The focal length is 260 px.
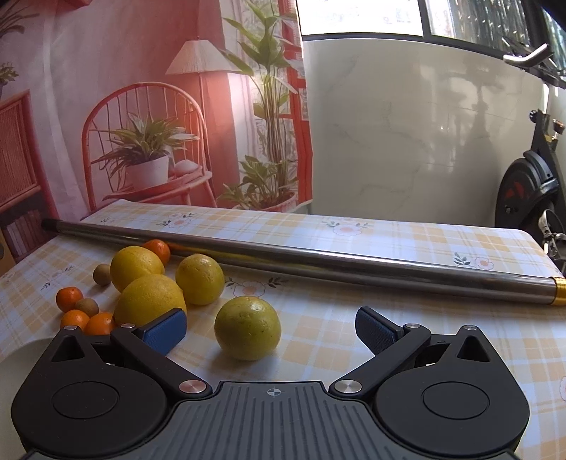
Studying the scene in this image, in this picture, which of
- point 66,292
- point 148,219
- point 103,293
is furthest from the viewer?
point 148,219

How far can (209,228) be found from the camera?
0.389 meters

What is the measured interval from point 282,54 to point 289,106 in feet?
0.761

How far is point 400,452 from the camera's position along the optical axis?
1.36 inches

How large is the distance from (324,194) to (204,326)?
119.3 centimetres

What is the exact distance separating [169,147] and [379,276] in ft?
2.439

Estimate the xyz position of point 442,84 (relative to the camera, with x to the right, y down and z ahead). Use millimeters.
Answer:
(792, -750, 845)

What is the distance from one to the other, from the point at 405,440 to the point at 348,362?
144 millimetres

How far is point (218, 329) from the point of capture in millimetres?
174

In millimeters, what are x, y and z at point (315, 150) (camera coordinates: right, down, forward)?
(218, -475, 1220)

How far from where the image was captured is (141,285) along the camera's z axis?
0.621ft

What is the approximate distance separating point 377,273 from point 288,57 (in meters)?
1.022

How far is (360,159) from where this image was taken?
117.1 cm

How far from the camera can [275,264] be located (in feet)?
0.856

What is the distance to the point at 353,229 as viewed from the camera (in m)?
0.346

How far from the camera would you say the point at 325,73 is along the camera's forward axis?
1021 millimetres

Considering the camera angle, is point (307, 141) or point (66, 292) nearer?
point (66, 292)

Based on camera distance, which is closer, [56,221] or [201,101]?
[56,221]

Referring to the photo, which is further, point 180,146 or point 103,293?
point 180,146

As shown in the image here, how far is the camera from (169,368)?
2.55 inches

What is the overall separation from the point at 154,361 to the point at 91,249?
403mm

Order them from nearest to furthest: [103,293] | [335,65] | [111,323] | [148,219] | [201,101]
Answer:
[111,323]
[103,293]
[148,219]
[201,101]
[335,65]

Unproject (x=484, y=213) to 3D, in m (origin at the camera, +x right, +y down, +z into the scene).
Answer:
(1.106, -0.177, 1.023)
